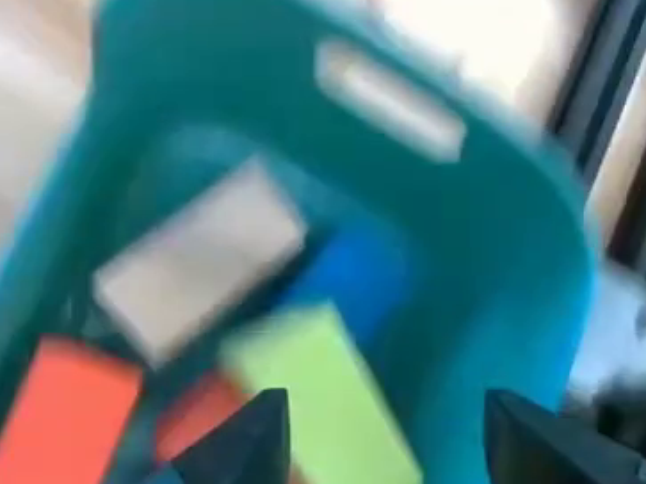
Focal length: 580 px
Prompt: In a mirrored copy of the camera image, which side of the orange block located at (80, 388) would the green block located at (298, 354) appear on: left or right?
Response: Left

Prompt: From the camera's view, to catch the green block located at (298, 354) before it topples sideways into the orange block located at (80, 388), put the support on its right or left side?
Response: Left

